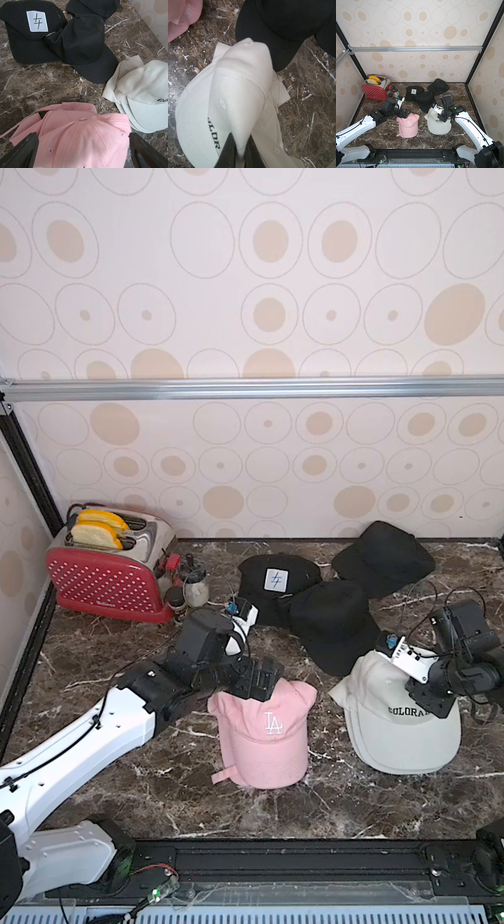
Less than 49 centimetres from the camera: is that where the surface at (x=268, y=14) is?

yes

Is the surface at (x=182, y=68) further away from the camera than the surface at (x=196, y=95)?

yes

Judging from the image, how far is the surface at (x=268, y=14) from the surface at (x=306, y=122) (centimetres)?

29.4

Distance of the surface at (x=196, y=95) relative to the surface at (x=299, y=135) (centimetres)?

30.7

